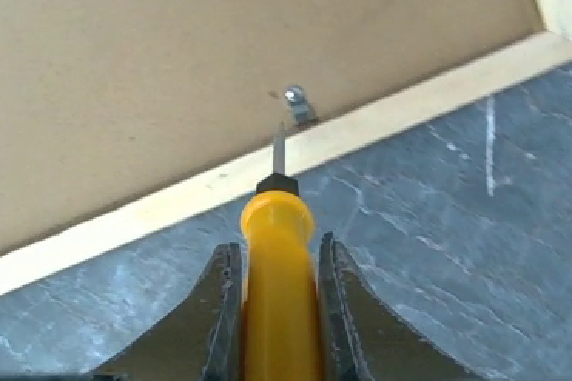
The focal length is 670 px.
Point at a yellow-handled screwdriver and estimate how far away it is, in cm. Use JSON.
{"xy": [279, 341], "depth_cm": 9.0}
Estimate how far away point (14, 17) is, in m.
0.26
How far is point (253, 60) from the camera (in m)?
0.27
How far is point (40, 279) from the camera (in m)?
0.29
